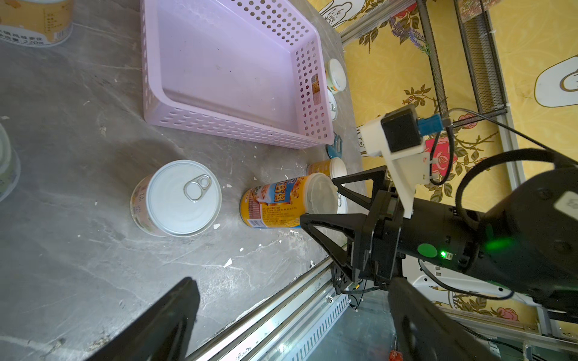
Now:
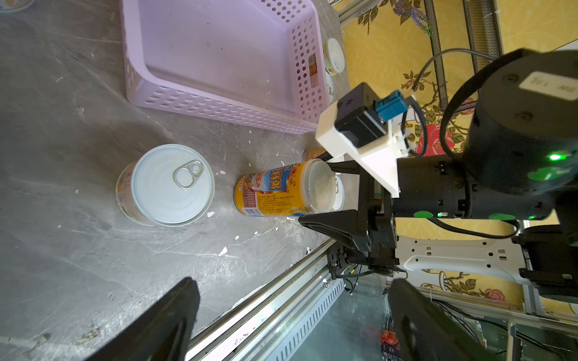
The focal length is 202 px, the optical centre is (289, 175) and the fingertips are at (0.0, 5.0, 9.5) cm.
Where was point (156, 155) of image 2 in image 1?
[169, 169]
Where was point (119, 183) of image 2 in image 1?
[134, 196]
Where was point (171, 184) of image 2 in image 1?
[181, 197]
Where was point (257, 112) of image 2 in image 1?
[262, 129]
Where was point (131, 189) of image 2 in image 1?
[146, 201]
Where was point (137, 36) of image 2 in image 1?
[156, 64]
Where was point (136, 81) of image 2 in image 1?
[153, 103]
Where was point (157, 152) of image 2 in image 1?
[170, 167]
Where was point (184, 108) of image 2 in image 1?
[195, 126]
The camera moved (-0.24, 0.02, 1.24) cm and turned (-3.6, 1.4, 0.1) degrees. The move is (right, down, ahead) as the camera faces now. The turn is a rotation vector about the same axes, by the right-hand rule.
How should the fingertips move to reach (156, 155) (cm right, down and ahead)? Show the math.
In image 1: (169, 169)
Lens distortion: small
Corrected for the turn = (169, 169) rotated by (3.6, -1.4, -0.1) degrees = (162, 156)
Disparity in x = 162 - 156 = 6 px, too small to triangulate
Estimated depth ≈ 18.6 cm
Right of the camera ≈ -12.4 cm
Down from the camera ≈ -1.7 cm
From the fingertips = (right, down, depth) - fingertips = (-12.4, -1.7, 18.6) - (0.0, 5.0, 9.5) = (-12.4, -6.7, 9.1) cm
Between the fingers? no
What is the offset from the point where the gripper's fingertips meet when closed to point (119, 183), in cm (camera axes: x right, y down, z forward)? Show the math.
In image 1: (134, 196)
Lens distortion: small
Corrected for the turn = (134, 196) rotated by (3.6, -1.4, -0.1) degrees = (127, 184)
Disparity in x = 127 - 119 = 8 px, too small to triangulate
Estimated depth ≈ 20.0 cm
Right of the camera = (x - centre x) × depth / focal length = (119 - 289) × 20.0 / 202 = -16.8 cm
Down from the camera = (y - centre y) × depth / focal length = (183 - 175) × 20.0 / 202 = 0.8 cm
From the fingertips = (right, down, depth) - fingertips = (-16.8, 0.8, 20.0) - (0.0, 5.0, 9.5) = (-16.8, -4.2, 10.5) cm
Between the fingers? no
